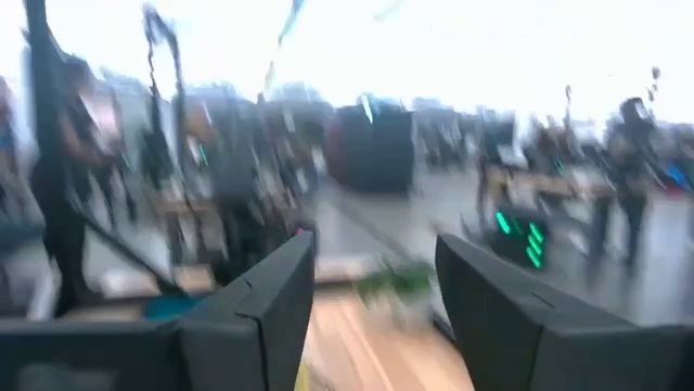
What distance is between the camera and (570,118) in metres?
3.362

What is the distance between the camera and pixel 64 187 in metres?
0.656

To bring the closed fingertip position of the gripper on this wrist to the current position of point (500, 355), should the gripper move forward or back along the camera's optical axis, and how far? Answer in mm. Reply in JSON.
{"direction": "back", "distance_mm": 38}

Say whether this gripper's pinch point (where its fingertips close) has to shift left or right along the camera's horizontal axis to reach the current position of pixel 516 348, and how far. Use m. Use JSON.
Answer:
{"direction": "right", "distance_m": 0.021}

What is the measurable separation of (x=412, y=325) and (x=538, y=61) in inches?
143.90

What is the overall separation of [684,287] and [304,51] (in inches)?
141.09

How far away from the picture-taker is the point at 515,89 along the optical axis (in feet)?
11.508

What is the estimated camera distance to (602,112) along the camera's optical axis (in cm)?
334.5

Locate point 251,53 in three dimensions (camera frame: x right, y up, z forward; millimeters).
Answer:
(-743, 1097, 2717)

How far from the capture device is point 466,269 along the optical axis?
8.4 cm

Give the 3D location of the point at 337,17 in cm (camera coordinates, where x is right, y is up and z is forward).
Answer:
(-7.6, 153.2, 302.6)

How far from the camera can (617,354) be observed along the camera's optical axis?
44 mm

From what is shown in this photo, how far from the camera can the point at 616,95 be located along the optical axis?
3.280m

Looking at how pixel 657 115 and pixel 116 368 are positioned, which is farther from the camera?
pixel 657 115

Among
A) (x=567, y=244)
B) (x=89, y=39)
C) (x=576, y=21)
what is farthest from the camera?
(x=576, y=21)

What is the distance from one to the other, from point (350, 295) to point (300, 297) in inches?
28.04

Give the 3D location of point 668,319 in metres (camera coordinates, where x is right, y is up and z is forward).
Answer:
(2.118, -0.820, 2.284)

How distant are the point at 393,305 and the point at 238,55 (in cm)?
254.1

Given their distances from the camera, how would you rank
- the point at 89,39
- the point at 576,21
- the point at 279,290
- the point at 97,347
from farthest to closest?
the point at 576,21 → the point at 89,39 → the point at 279,290 → the point at 97,347

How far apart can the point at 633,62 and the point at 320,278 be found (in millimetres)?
3847

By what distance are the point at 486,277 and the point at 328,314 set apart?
655mm

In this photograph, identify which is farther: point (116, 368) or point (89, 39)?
point (89, 39)

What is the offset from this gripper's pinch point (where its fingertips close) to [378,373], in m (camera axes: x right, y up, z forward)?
(0.039, -0.253, 0.424)

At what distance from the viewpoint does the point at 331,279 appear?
834mm

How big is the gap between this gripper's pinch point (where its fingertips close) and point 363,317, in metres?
0.614

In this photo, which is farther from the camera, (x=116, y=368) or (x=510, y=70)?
(x=510, y=70)

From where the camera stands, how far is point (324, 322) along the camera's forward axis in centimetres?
66.4
